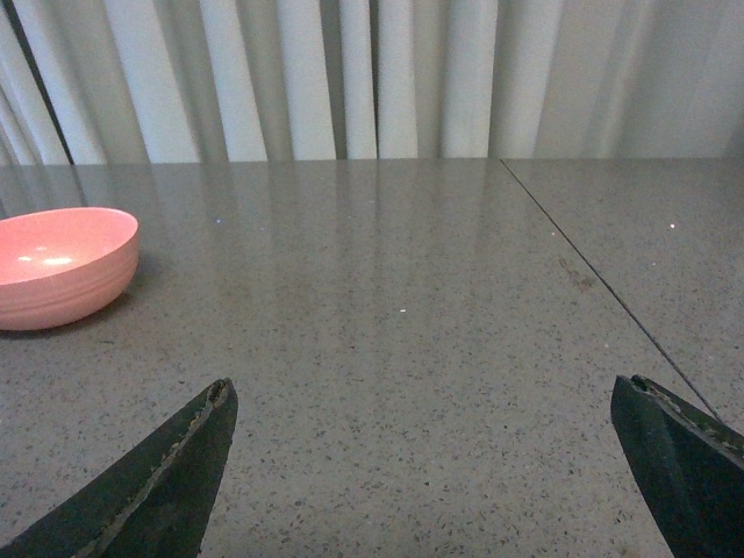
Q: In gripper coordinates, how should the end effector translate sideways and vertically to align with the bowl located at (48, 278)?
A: It's 21.2 cm left and 7.1 cm down in the gripper's frame.
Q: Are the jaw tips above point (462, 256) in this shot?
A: No.
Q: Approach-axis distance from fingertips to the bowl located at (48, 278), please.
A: Roughly 17.4 cm.
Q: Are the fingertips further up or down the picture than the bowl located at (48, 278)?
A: The fingertips are further down in the picture.
